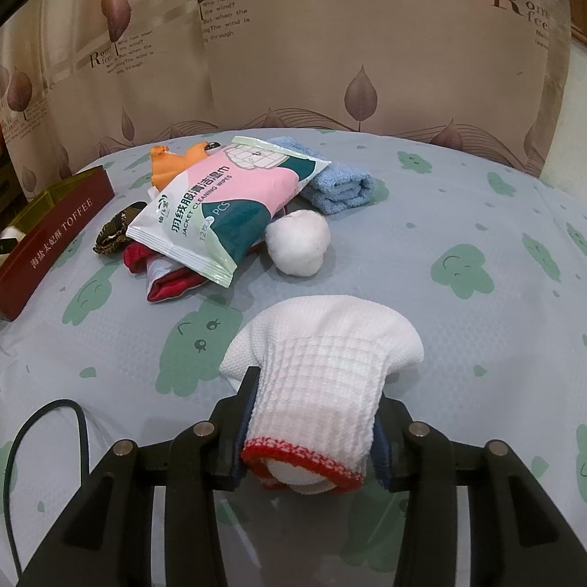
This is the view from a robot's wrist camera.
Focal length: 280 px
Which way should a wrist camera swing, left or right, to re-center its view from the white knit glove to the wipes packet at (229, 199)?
left
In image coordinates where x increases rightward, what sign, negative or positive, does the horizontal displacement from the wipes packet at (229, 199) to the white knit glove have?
positive
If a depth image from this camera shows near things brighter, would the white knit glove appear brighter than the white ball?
yes
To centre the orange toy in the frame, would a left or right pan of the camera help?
left
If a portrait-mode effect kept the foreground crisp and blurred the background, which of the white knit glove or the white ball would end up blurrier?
the white ball
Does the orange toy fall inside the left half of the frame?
yes
